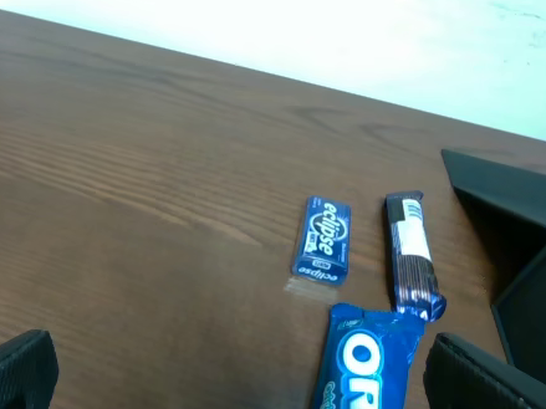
1. Estimate the distance from the camera to point (397,229).
Roughly 34.3 cm.
2. Could you work out the distance between point (103,180) and point (77,294)?
Roughly 12.2 cm.
3. Need depth of point (103,180) from the camera.
Roughly 34.6 cm.
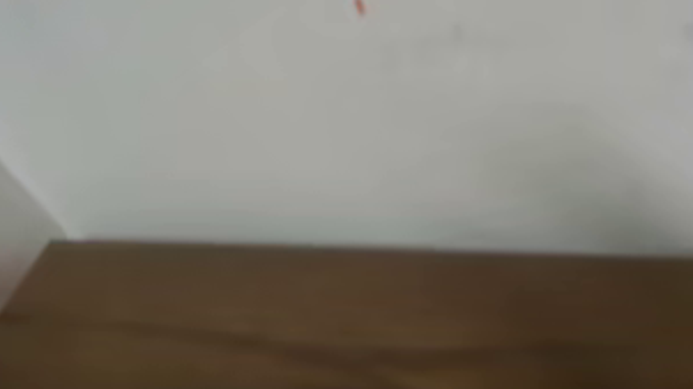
4. Estimate the distance from the camera to point (618,293).
Roughly 42.9 cm.
5. Could you work out the distance between point (675,357) and point (560,10)?
Roughly 19.8 cm.
6. Need depth of point (606,314) from the camera.
Roughly 42.2 cm.
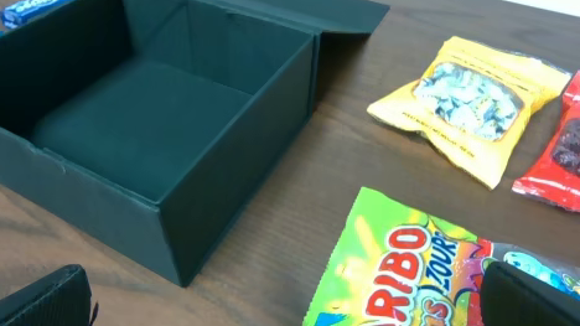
7. Estimate the distance from the camera to point (439,57).
Roughly 37.1 cm.
8. Could you work out the distance between point (37,91) and point (316,265)?
Roughly 25.3 cm.
9. Need depth of point (316,265) from the camera.
Roughly 25.3 cm.
